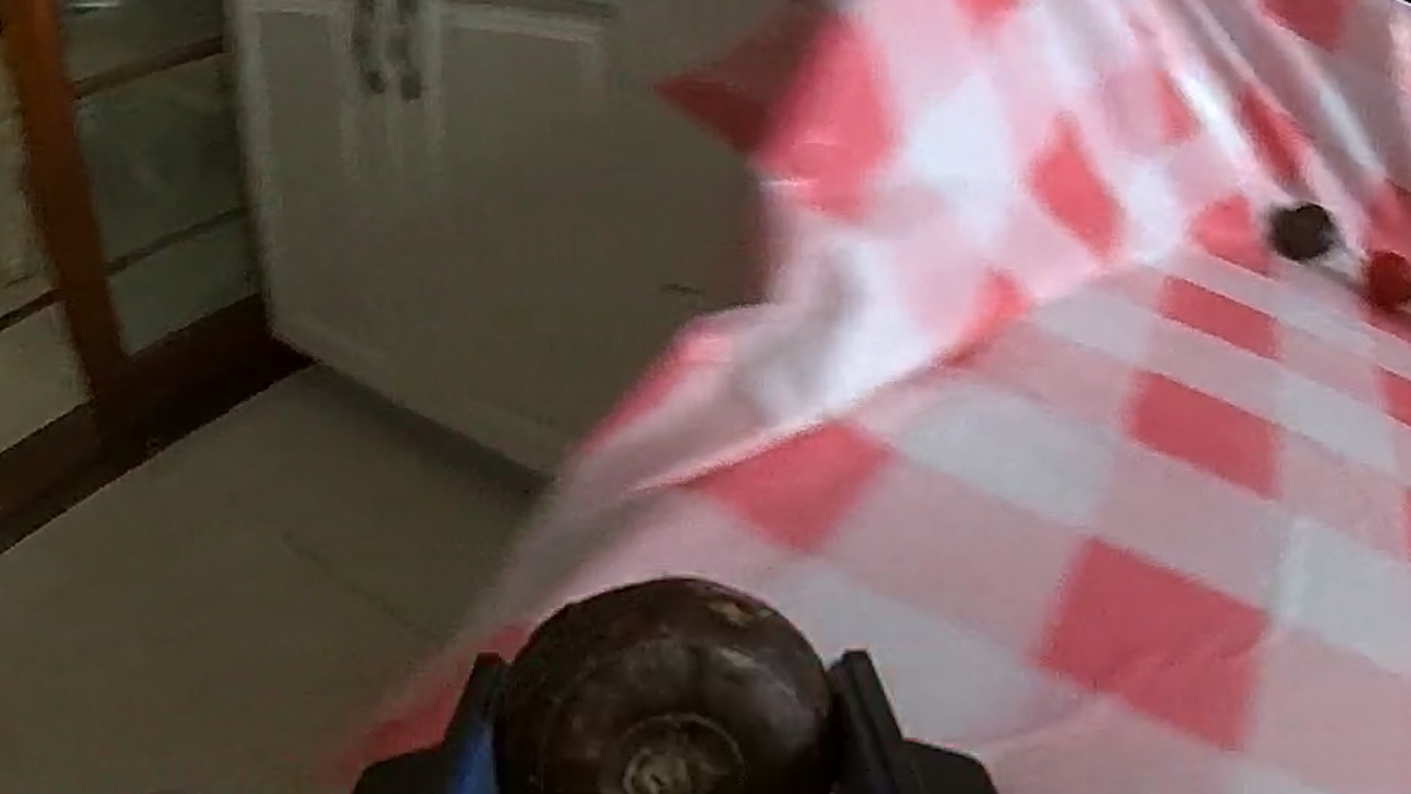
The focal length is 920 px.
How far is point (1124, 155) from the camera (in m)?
0.37
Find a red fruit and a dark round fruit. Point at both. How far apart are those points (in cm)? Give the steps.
Red fruit: pixel (1389, 270), depth ≈ 39.5 cm
Dark round fruit: pixel (661, 735), depth ≈ 10.0 cm
Gap across the image ≈ 42.3 cm
Depth gap = 39.5 − 10.0 = 29.5 cm
Straight-line distance = √(gap across the image² + depth gap²) = √(42.3² + 29.5²) = 51.6 cm
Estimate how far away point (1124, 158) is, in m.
0.37
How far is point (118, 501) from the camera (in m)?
1.24
